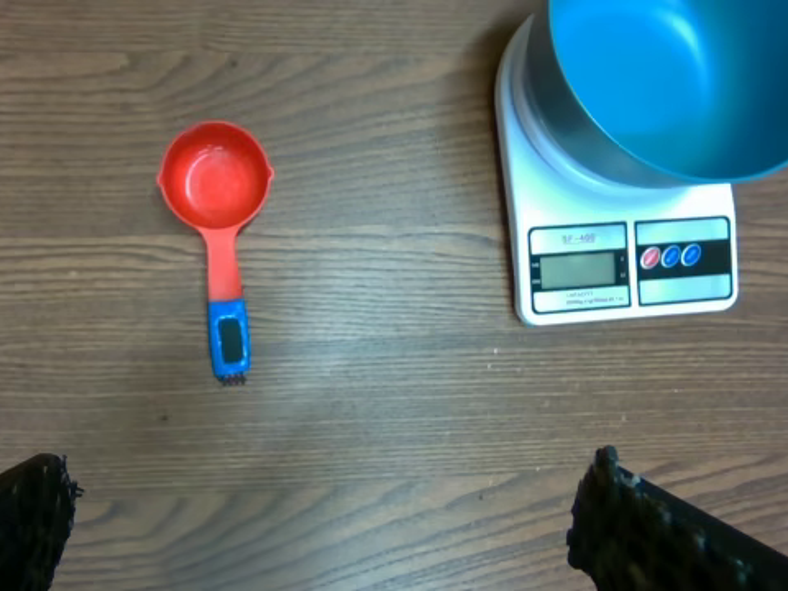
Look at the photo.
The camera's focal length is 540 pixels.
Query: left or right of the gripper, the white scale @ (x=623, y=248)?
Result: right
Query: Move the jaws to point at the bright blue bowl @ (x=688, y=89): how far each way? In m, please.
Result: right: 0.229 / up: 0.043
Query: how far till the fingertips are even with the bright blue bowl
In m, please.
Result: 0.293
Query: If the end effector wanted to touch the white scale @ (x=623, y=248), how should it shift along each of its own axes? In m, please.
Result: right: 0.189 / down: 0.051 / forward: 0.252
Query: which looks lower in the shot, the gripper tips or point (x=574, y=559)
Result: point (x=574, y=559)
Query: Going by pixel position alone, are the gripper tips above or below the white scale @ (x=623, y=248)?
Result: below
